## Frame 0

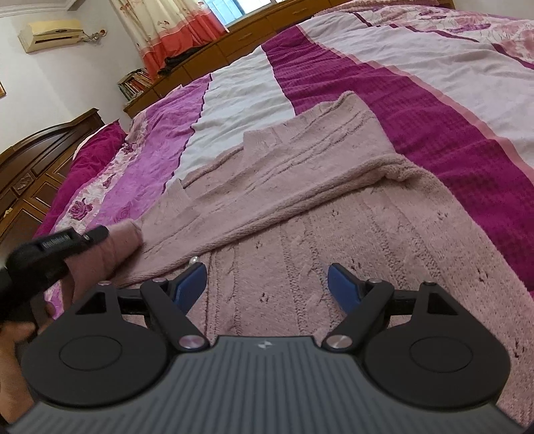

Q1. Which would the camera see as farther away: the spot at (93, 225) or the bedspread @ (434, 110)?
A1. The spot at (93, 225)

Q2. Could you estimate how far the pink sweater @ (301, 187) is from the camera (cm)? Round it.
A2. 24 cm

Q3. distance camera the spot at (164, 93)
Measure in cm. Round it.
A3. 221 cm

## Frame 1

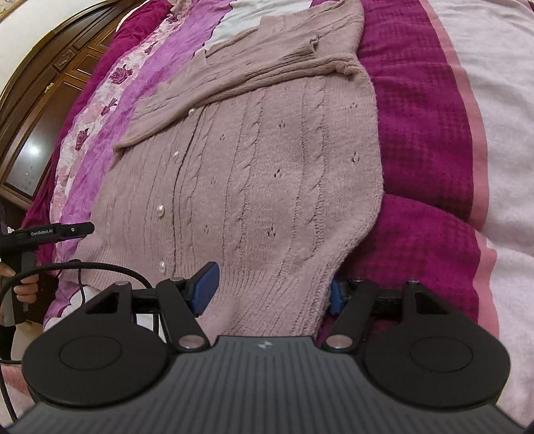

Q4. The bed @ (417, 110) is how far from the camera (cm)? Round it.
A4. 16 cm

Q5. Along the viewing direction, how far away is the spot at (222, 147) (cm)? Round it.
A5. 25 cm

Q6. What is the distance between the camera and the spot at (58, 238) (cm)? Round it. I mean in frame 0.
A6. 17 cm

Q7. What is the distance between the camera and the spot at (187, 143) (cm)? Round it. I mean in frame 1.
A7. 29 cm

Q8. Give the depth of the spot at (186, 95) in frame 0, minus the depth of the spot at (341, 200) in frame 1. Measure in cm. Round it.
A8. 92 cm

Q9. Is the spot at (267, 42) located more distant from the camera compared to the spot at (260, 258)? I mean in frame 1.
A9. Yes

